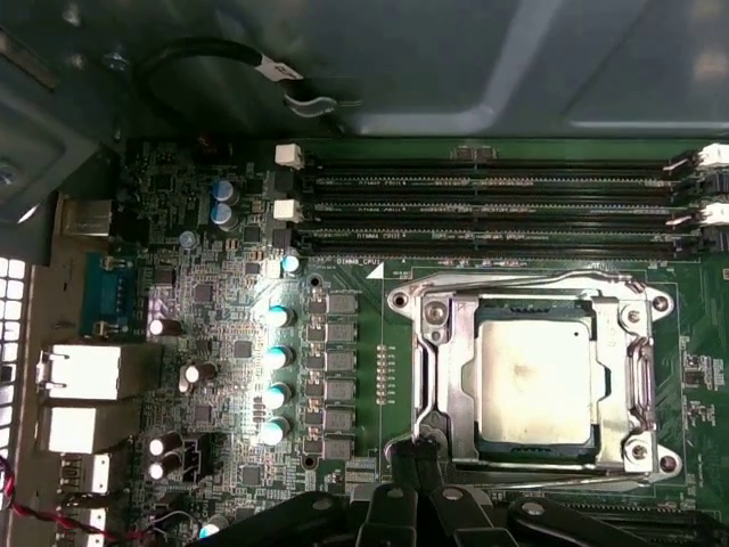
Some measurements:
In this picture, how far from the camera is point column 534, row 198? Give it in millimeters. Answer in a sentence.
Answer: The camera is separated from point column 534, row 198 by 168 mm.
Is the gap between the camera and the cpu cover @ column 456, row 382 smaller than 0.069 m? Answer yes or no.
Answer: no
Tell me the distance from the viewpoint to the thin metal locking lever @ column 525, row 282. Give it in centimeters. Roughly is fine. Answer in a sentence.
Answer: Relative to the camera, the thin metal locking lever @ column 525, row 282 sits at a depth of 16 cm.
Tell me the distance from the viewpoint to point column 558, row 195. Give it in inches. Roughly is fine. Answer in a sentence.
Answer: The depth of point column 558, row 195 is 7 in.
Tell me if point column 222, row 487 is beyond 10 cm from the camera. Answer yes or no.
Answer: yes
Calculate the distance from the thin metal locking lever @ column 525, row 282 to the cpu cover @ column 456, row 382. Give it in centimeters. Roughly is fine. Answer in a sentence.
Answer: The Euclidean distance from the thin metal locking lever @ column 525, row 282 to the cpu cover @ column 456, row 382 measures 4 cm.
